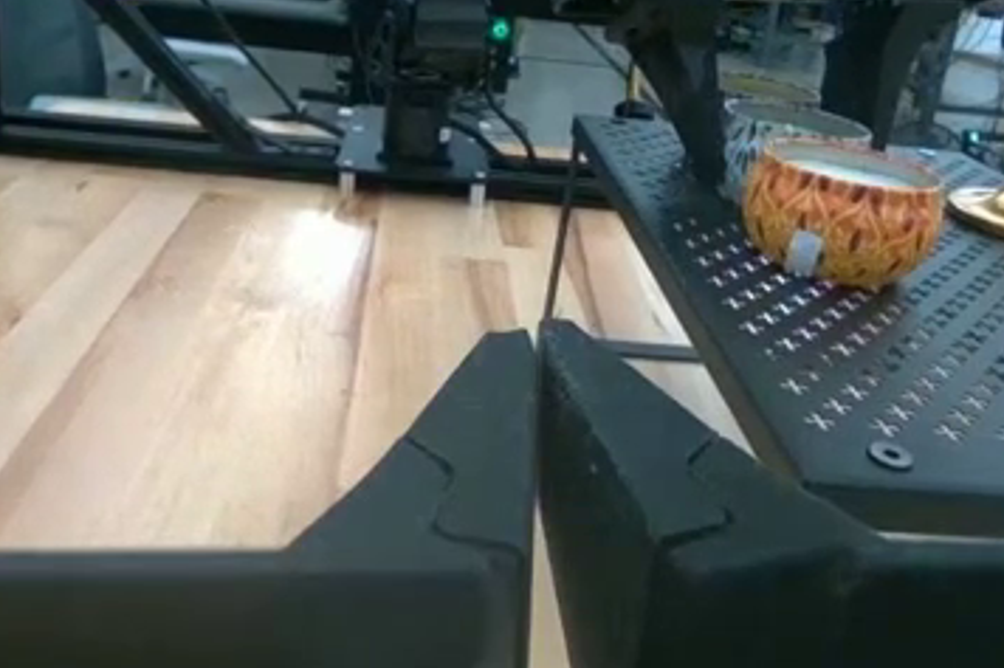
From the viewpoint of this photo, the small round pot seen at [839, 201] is 0.290 metres away.
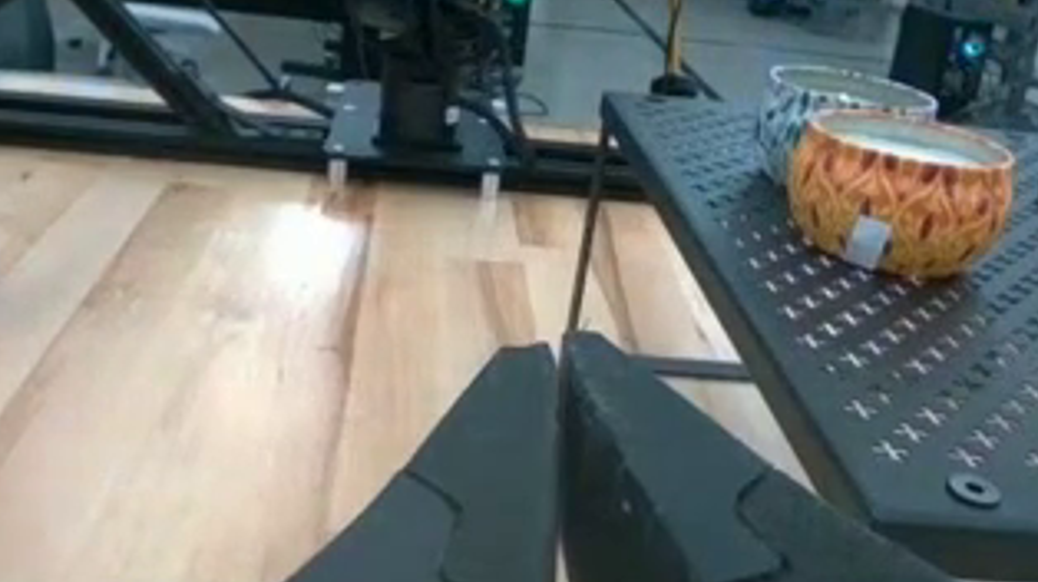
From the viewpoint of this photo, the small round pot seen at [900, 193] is 0.292 metres away.
